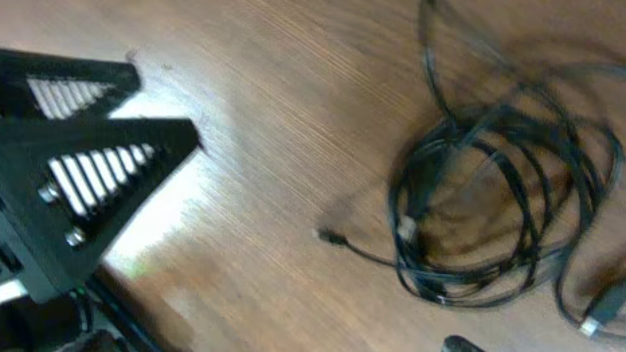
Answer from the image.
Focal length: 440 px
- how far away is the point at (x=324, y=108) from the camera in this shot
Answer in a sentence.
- Seen from the camera, the point at (x=324, y=108) lies at a depth of 0.322 m.
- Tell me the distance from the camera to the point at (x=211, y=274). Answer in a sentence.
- Seen from the camera, the point at (x=211, y=274) lies at a depth of 0.374 m.
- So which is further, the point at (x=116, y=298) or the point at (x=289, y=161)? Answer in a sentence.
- As for the point at (x=116, y=298) and the point at (x=289, y=161), the farther away is the point at (x=116, y=298).
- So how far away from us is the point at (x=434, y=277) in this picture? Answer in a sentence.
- In camera coordinates, the point at (x=434, y=277) has a depth of 0.294 m.
